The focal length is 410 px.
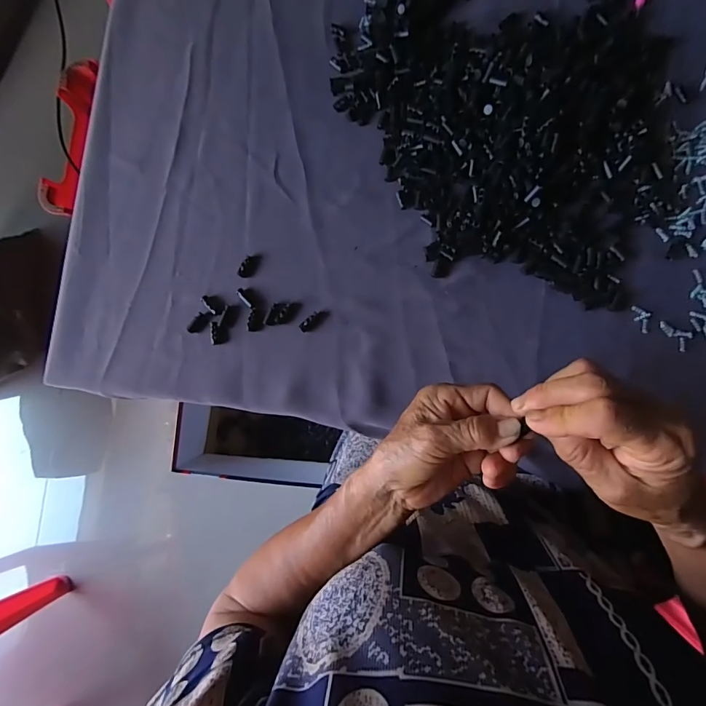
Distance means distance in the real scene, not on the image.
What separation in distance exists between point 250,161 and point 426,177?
0.648 feet

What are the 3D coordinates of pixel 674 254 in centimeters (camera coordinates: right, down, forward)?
(30.8, -9.4, 38.9)

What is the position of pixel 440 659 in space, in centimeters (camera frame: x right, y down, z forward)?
(4.6, 16.3, 21.5)

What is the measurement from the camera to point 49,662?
1452 mm

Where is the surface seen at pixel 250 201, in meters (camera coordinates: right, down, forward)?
(-0.115, -0.169, 0.453)

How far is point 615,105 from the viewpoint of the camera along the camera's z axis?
15.11 inches

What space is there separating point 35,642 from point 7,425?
762 mm

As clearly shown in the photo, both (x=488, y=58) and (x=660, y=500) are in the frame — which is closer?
(x=660, y=500)

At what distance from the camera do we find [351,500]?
0.295m

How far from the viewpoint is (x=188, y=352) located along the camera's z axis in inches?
17.43

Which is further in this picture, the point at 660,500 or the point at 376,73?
the point at 376,73

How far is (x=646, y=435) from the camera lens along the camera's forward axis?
20.9 centimetres

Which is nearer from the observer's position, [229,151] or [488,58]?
[488,58]

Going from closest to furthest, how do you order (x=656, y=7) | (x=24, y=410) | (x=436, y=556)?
1. (x=436, y=556)
2. (x=656, y=7)
3. (x=24, y=410)

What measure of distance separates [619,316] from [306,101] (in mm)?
399

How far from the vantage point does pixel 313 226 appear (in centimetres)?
43.9

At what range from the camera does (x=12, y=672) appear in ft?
4.344

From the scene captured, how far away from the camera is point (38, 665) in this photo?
1.418 metres

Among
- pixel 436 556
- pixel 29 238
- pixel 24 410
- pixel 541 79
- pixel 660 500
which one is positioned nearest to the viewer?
pixel 660 500

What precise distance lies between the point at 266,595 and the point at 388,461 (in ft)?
0.513

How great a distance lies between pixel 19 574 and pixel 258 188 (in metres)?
1.723

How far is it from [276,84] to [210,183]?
0.446ft

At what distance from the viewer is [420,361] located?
408 mm
